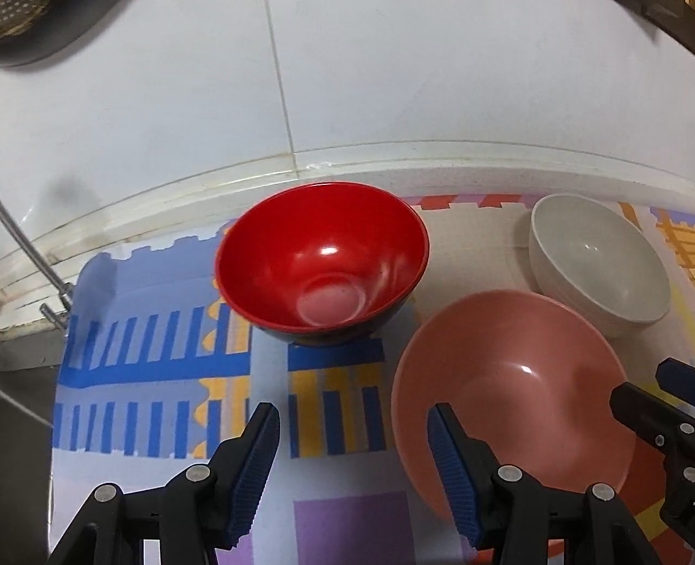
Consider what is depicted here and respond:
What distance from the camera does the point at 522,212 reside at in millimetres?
272

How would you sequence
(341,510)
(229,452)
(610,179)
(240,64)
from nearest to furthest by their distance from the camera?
1. (229,452)
2. (341,510)
3. (240,64)
4. (610,179)

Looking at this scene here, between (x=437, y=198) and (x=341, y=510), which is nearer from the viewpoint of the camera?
(x=341, y=510)

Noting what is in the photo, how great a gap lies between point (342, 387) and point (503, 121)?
25.9 cm

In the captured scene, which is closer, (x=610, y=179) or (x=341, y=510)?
(x=341, y=510)

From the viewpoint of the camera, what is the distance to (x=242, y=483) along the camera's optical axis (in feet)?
0.230

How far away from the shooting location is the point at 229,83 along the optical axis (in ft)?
0.682

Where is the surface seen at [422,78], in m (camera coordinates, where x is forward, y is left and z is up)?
(0.221, -0.056, 0.162)

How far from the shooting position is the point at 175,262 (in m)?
0.264

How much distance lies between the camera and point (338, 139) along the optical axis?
260 mm

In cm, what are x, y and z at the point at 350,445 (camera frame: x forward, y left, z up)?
(16.6, -0.1, -8.9)

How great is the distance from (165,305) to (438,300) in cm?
21.3

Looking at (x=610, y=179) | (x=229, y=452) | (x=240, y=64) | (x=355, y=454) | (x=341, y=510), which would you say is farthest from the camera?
(x=610, y=179)

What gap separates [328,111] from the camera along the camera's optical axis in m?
0.239

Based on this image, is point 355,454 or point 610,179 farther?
point 610,179

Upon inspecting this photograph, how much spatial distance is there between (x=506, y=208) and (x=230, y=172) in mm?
246

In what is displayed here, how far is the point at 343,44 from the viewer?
19.7 cm

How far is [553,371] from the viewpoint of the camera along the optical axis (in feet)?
0.519

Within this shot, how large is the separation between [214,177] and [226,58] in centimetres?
10.8

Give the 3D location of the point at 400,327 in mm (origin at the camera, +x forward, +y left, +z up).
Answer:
(214, -35, -29)

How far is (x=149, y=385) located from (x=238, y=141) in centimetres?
20.0

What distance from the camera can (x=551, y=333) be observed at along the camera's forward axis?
158mm

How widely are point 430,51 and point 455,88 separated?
1.54 inches
